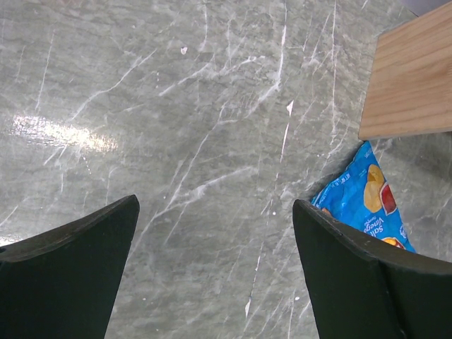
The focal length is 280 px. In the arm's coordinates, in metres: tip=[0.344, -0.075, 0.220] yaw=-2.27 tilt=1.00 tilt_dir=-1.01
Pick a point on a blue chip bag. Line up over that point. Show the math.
Blue chip bag: pixel (358, 198)
Going straight down, the gripper lands at: (147, 192)
Error right in the picture ≈ 0.310 m
Error up in the picture ≈ -0.007 m
Picture right, in the arm's axes = (cos(yaw), sin(yaw)) = (cos(-2.27), sin(-2.27)) = (-0.644, -0.765)
Picture up, in the arm's axes = (-sin(yaw), cos(yaw)) = (0.765, -0.644)
Move = error right × picture right + error up × picture up = 0.310 × (-0.644, -0.765) + (-0.007) × (0.765, -0.644) = (-0.205, -0.233) m
Goal = tip + move = (0.344, -0.075) + (-0.205, -0.233) = (0.139, -0.308) m
Length of the move = √((-0.205)² + (-0.233)²) = 0.310 m
Lined up before the move (within 0.02 m)? 0.310 ≥ 0.02, so no
